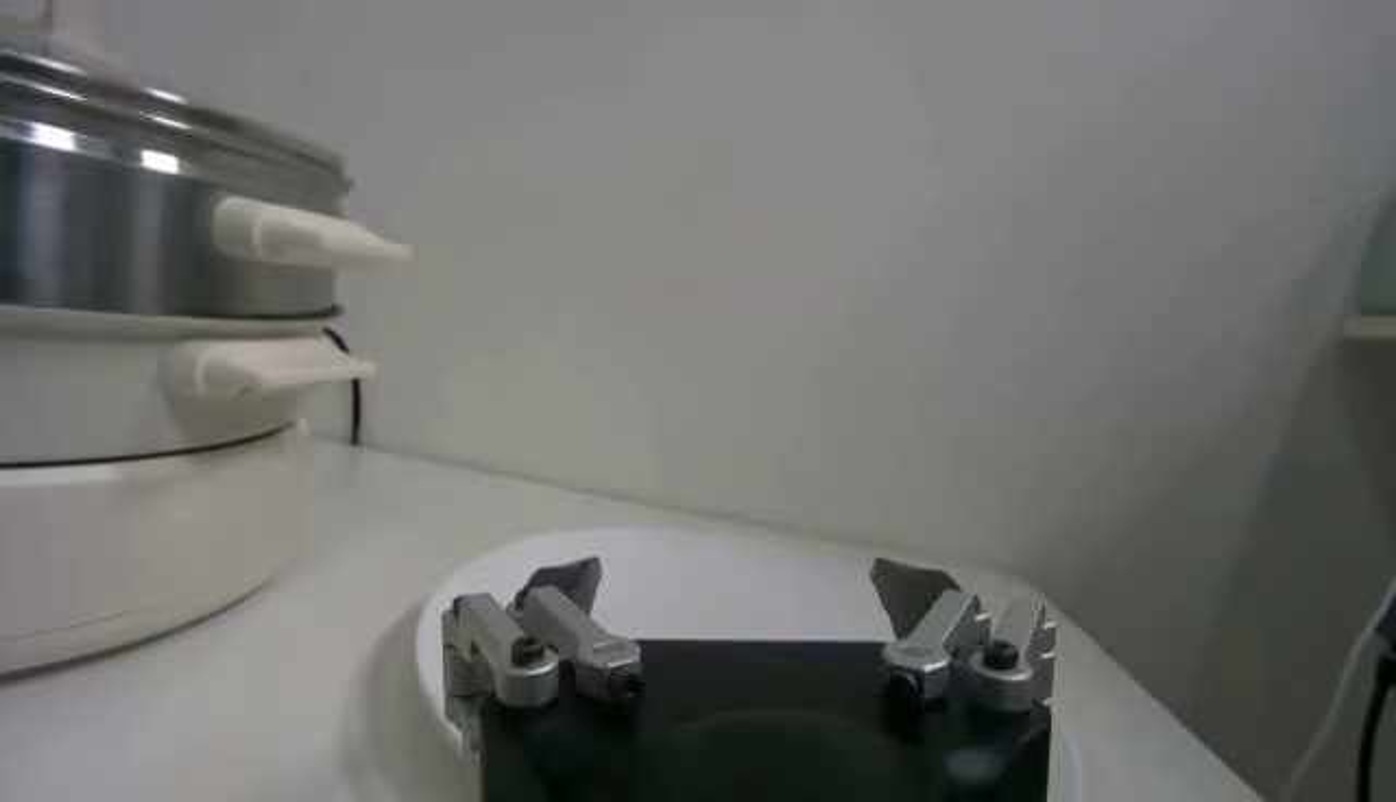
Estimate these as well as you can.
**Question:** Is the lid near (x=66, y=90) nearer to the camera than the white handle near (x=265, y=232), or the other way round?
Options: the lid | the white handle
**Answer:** the lid

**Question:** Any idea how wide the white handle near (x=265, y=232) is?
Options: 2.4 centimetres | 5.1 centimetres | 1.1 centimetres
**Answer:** 2.4 centimetres

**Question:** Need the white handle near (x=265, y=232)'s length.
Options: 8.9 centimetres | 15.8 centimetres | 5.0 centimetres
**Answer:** 8.9 centimetres

